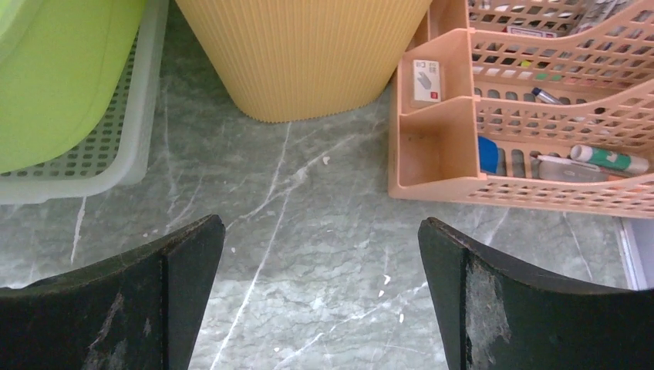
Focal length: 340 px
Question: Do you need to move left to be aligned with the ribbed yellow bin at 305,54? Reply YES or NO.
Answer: YES.

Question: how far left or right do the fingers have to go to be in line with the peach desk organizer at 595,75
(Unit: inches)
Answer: 12.5 inches to the right.

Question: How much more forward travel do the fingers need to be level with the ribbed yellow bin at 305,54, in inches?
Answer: 6.8 inches.

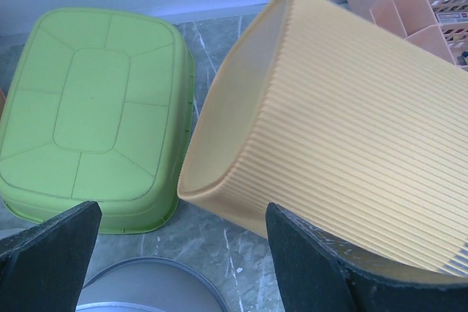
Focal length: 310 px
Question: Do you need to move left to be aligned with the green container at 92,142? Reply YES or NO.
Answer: YES.

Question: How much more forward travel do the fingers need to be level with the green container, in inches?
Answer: 8.2 inches.

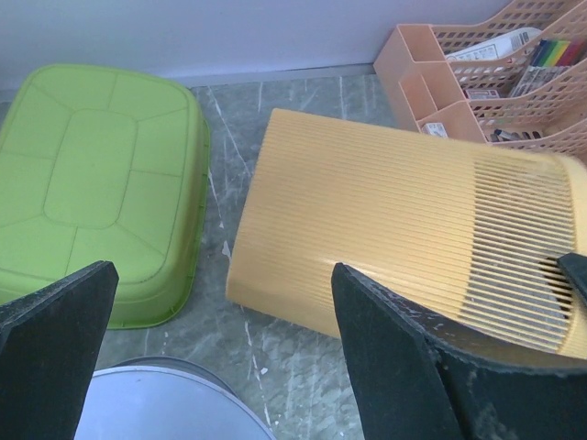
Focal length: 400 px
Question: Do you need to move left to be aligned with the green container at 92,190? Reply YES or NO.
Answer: YES.

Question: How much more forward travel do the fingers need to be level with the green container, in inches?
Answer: 9.5 inches.

